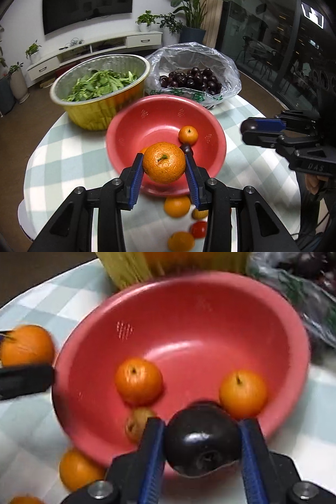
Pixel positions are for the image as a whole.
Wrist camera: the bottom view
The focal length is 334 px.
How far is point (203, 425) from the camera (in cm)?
11.6
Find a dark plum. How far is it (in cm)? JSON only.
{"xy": [201, 440], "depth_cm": 11.3}
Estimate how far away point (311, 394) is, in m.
0.265
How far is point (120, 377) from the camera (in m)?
0.271
